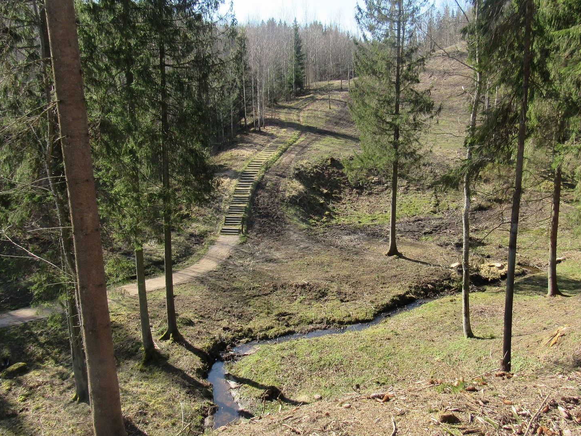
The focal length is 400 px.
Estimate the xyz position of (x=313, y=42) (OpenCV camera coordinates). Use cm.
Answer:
(409, -3071, 7021)

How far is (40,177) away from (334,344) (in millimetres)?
8763

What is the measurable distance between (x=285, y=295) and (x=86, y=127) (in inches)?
473

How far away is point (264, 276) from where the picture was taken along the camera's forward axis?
17625mm

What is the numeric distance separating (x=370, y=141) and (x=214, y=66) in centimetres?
915

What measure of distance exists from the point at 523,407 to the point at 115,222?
8986 millimetres

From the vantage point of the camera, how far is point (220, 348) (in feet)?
41.5

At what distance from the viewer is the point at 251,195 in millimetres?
25799

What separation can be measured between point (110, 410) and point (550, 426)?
5.60m

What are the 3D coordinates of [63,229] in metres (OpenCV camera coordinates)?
(-4.36, 0.23, 7.95)

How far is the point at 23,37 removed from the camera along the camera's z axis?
8.40 m

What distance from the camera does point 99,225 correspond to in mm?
5170

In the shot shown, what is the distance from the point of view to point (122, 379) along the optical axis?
10.8 m

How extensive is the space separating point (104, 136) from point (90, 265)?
12.2ft

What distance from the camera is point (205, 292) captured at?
16.2 meters

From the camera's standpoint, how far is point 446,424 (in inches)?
210

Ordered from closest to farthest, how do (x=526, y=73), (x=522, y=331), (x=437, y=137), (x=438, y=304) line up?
(x=526, y=73), (x=522, y=331), (x=438, y=304), (x=437, y=137)

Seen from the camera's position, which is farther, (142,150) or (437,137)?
(437,137)

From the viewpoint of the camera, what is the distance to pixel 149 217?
1060 centimetres

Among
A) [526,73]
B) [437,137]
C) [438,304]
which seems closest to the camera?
[526,73]

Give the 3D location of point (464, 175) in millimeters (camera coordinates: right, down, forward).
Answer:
(3534, -869, 7982)

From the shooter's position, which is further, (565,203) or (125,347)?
(565,203)

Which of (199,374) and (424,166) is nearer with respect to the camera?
(199,374)
